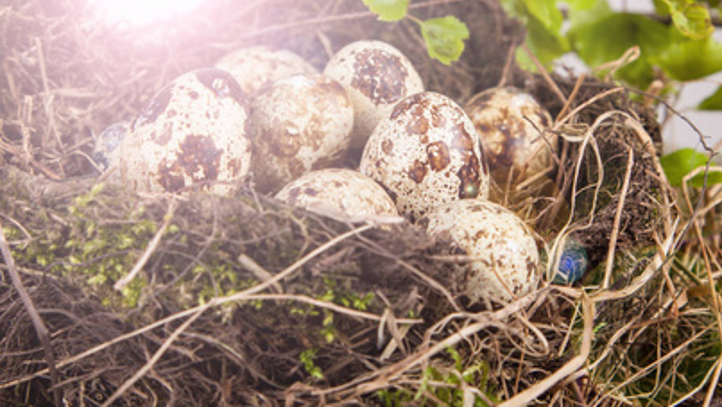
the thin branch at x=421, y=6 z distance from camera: 211 mm
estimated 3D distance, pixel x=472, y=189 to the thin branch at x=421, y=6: 55 mm
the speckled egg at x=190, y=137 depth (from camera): 169 mm
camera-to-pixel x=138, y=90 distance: 208 mm
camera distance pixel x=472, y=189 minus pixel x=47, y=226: 27 mm
